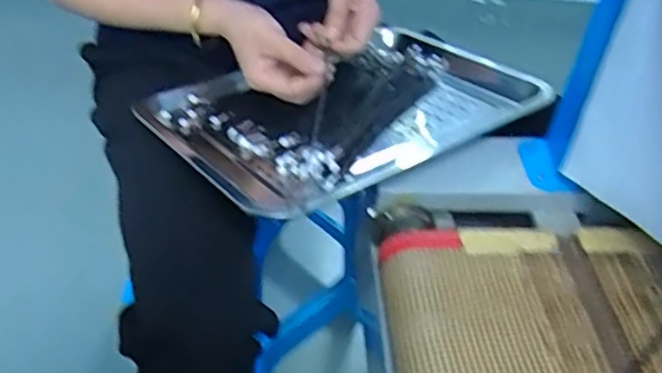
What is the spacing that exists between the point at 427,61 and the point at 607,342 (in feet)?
1.423

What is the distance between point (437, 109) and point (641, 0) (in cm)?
26.5

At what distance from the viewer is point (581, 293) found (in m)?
0.559

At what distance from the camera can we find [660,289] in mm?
561

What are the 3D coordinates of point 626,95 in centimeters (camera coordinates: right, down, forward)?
(25.6, -7.9, 55.4)

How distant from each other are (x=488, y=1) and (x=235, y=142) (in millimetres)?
1822

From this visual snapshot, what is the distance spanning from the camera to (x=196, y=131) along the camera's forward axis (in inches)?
27.99

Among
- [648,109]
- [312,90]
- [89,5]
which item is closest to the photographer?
[648,109]

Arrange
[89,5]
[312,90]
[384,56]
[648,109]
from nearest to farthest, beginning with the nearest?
[648,109] < [312,90] < [89,5] < [384,56]

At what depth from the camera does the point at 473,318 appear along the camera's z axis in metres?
0.541

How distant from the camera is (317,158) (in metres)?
0.621

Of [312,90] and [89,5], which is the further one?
[89,5]

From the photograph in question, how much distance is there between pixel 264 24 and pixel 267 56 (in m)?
0.036

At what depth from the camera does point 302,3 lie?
2.698 ft

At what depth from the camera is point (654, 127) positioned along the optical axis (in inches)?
21.03

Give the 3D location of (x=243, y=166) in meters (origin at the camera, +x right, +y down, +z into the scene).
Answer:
(-0.088, -0.020, 0.647)

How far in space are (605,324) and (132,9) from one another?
0.597 meters

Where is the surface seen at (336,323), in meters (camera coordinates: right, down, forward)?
(0.010, 0.255, 1.190)

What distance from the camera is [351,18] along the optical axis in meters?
0.773

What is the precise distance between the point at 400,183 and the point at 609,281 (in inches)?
8.13

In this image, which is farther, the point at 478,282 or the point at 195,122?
the point at 195,122

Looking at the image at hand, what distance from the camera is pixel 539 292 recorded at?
0.557m

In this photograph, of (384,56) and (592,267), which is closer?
(592,267)
